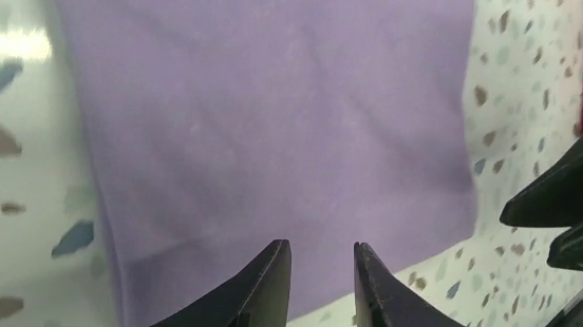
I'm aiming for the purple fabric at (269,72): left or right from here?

Left, I think.

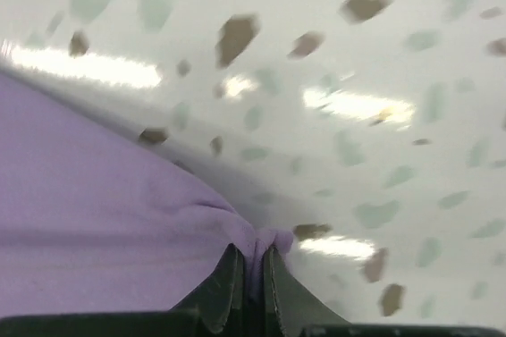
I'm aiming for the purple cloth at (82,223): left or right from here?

Left, I think.

